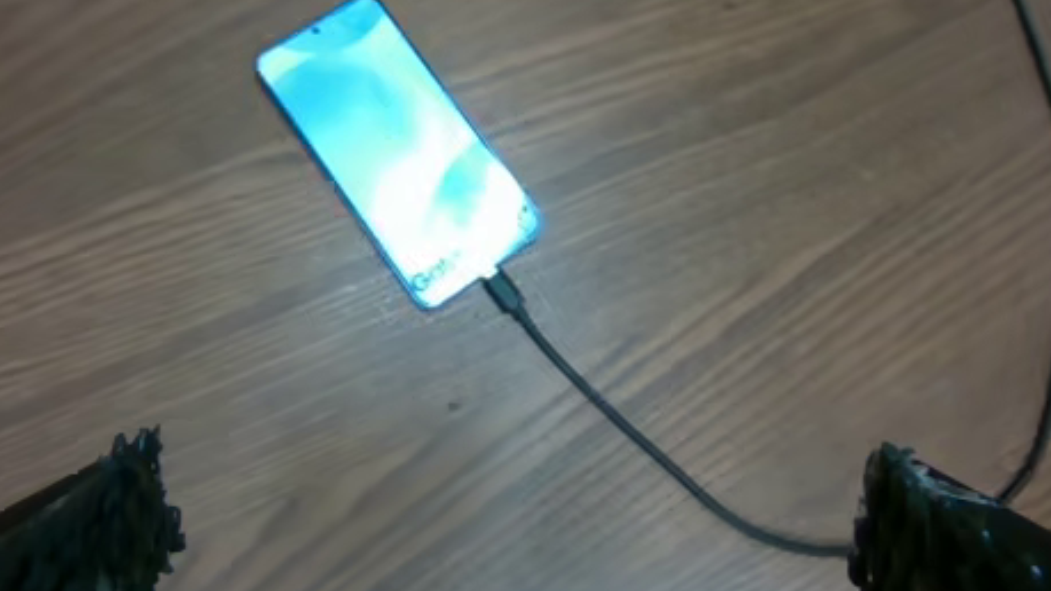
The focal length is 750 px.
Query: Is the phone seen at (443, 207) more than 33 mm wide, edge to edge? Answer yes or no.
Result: Yes.
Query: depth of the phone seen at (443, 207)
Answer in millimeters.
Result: It's 373 mm away.
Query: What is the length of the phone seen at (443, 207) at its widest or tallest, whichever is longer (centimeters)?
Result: I'd put the phone seen at (443, 207) at 15.8 cm.
